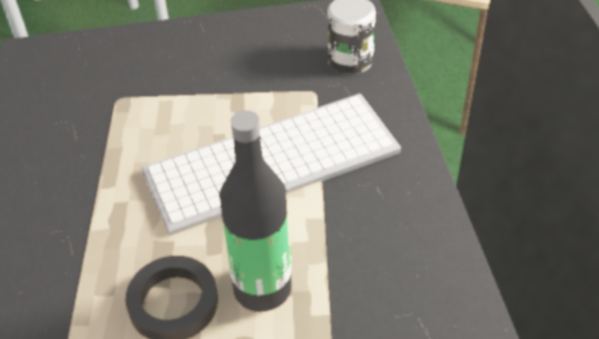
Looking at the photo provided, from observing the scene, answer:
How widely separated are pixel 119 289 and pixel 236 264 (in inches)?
7.39

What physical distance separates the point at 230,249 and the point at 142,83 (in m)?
0.47

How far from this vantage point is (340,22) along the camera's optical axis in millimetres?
1210

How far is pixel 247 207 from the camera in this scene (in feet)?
2.78

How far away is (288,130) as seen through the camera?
1181 millimetres

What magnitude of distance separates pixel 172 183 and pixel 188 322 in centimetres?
23.3

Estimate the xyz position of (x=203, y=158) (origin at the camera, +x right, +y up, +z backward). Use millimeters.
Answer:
(-141, 16, -1150)

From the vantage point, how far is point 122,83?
1289mm

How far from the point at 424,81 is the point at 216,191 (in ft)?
4.43

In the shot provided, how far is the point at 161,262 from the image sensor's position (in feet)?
3.34

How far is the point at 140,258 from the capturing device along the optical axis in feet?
3.45

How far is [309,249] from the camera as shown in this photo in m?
1.05

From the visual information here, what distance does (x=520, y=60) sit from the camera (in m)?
1.41

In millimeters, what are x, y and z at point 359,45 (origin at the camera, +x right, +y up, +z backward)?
(95, 197, -1240)

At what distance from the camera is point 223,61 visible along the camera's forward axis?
1319 mm

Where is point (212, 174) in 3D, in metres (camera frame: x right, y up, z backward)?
(-0.125, -0.007, -1.125)
